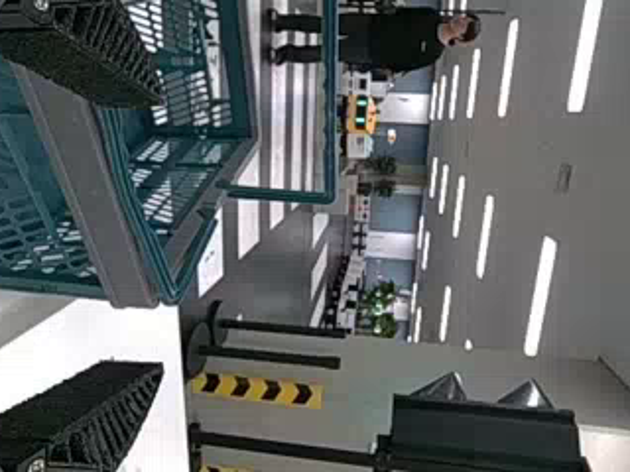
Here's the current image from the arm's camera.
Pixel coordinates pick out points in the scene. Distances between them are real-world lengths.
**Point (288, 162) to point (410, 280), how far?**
7.95 m

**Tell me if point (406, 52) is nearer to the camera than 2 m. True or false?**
False

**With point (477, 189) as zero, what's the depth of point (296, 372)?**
-4.41 m

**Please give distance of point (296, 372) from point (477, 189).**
5.50 m

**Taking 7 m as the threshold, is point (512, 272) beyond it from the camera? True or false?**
False

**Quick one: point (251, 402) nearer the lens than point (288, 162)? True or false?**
True

